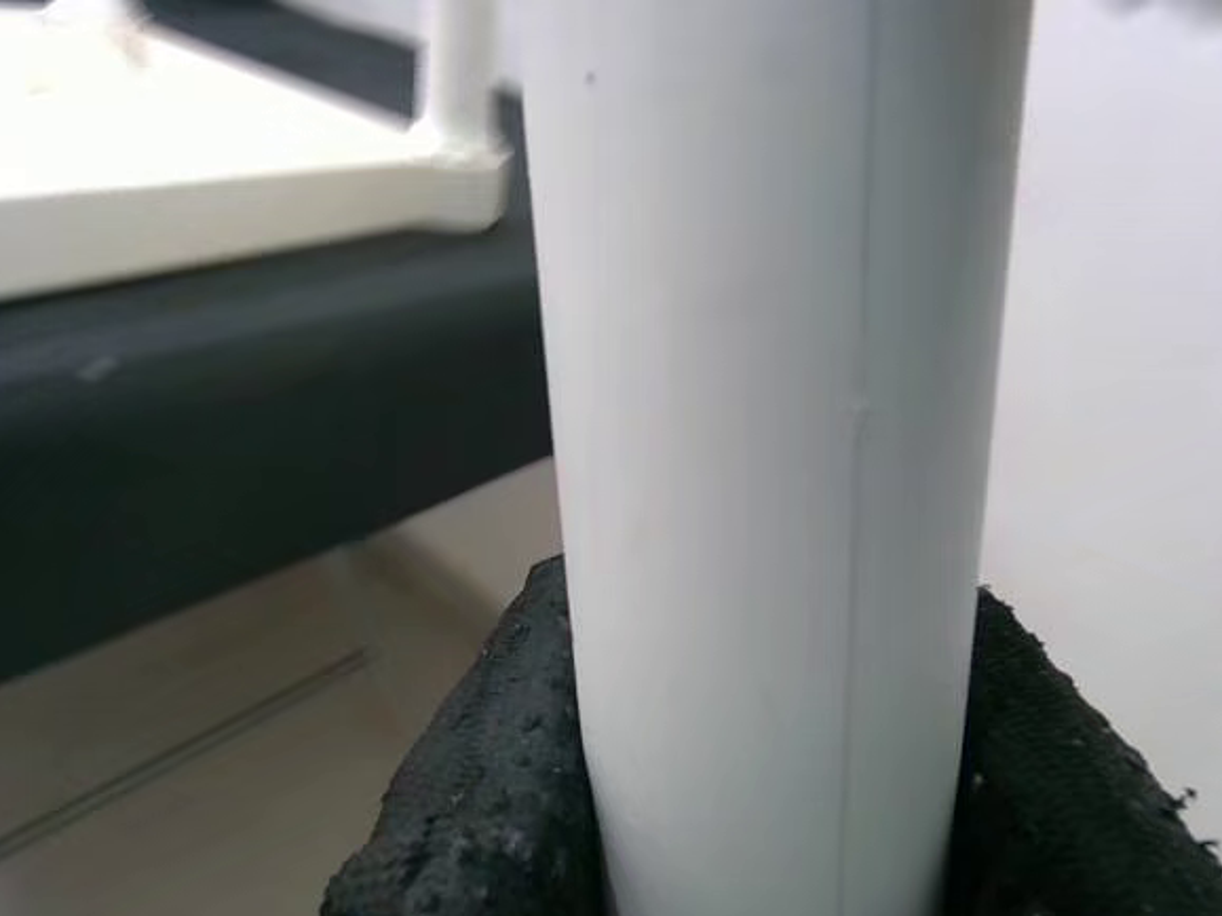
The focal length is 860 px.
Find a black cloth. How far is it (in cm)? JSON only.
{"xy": [205, 427], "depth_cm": 26.8}
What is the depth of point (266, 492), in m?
0.295
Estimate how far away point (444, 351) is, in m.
0.337
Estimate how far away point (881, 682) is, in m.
0.058
